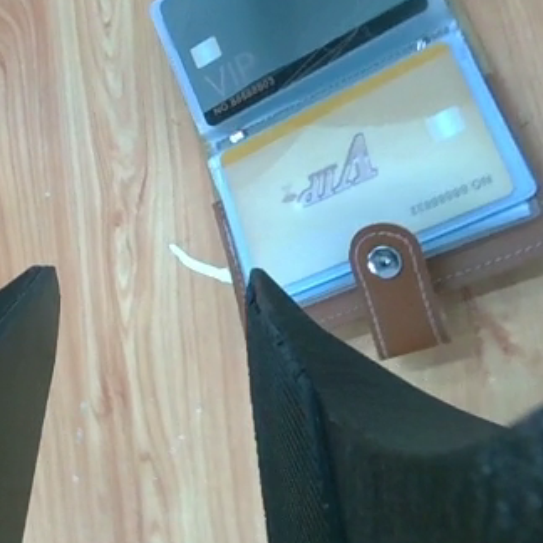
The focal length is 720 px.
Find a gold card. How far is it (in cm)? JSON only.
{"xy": [386, 155], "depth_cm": 22.9}
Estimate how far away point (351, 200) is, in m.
0.232
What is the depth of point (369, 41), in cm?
23.8
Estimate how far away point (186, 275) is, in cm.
27.5
